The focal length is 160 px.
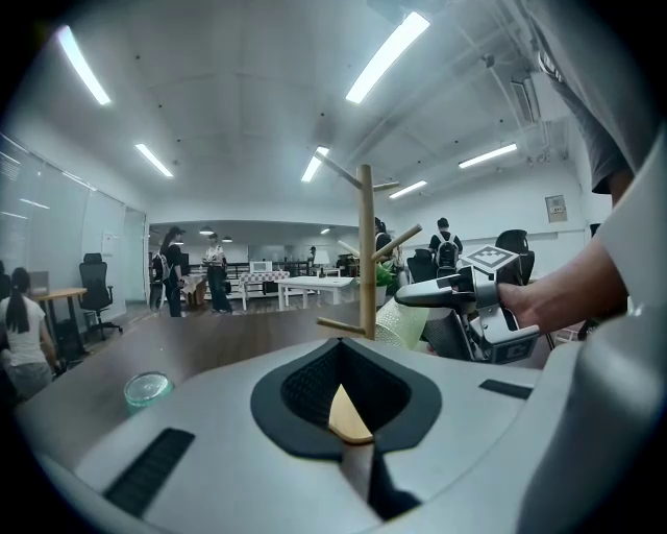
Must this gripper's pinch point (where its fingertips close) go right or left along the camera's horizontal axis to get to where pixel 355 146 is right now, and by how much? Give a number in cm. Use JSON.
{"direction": "right", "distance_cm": 44.9}

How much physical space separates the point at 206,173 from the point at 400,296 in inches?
204.00

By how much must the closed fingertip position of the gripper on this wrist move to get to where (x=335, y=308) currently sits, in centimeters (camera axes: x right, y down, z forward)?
(-1.1, 16.0, 61.9)

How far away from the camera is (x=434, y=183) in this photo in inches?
153.71

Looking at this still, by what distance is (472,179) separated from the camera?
10.382ft

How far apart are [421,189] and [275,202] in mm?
4390

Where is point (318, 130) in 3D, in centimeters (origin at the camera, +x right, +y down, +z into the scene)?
(-34.9, -268.6, 263.0)

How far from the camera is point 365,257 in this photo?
19.4cm

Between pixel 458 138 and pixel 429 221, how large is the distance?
8.650 ft

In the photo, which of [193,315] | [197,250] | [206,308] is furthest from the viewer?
[197,250]

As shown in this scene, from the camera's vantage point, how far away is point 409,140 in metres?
2.62

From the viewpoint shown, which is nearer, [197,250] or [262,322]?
[262,322]

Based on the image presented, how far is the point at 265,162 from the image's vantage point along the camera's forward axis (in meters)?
3.38

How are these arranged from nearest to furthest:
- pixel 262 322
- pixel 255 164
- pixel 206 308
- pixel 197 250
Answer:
1. pixel 262 322
2. pixel 206 308
3. pixel 255 164
4. pixel 197 250

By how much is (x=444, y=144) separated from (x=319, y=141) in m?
2.72

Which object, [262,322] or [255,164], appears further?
[255,164]

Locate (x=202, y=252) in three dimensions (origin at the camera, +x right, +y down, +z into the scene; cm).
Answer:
(-474.4, -36.8, 464.1)

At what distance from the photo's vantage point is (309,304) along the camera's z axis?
3.50 m

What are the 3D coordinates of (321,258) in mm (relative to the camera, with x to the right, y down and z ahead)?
(-186, -68, 2068)

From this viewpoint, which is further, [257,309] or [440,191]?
[440,191]

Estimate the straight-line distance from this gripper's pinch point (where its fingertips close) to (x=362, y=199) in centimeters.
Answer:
16.3

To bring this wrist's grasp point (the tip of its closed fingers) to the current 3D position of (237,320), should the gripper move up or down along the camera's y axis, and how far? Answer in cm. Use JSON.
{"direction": "down", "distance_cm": 16.4}

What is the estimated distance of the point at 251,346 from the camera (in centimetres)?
35.6

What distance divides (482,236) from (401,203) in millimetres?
2957

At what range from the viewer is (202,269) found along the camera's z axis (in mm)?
2894

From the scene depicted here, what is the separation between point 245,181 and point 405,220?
5239 millimetres

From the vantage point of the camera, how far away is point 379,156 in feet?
10.66
